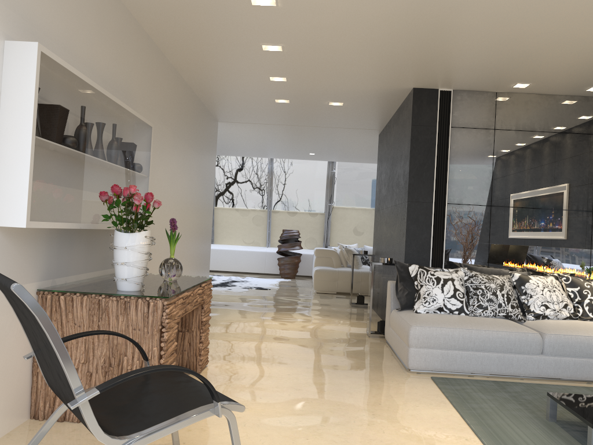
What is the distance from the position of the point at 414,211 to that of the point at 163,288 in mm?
3392

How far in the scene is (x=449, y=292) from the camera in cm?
499

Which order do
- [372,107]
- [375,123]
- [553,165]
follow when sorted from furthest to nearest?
[375,123] → [372,107] → [553,165]

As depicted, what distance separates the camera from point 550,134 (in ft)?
19.2

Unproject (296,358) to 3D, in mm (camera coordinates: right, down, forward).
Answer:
(3, 1261, 4770)

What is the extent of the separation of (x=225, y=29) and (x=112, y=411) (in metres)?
3.42

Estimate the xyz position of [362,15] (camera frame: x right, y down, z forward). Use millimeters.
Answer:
(518, -1630, 4044)

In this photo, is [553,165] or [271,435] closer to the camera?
[271,435]

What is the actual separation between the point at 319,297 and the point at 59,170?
7004mm

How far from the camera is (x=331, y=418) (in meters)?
3.26

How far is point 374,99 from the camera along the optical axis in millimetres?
6518

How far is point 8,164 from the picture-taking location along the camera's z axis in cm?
254

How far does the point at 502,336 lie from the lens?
4.44m

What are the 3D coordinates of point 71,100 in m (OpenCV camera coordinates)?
(-1.28, -0.70, 2.93)

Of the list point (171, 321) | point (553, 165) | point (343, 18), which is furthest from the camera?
point (553, 165)

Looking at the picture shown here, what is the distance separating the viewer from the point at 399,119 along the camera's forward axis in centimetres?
674

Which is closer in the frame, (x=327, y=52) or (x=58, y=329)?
(x=58, y=329)

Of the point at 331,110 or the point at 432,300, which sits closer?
the point at 432,300

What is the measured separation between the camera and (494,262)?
584 centimetres

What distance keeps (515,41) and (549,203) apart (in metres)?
2.21

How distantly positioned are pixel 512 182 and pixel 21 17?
5.06 metres

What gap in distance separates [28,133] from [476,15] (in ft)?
10.7

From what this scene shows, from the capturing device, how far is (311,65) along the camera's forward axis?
5.31m
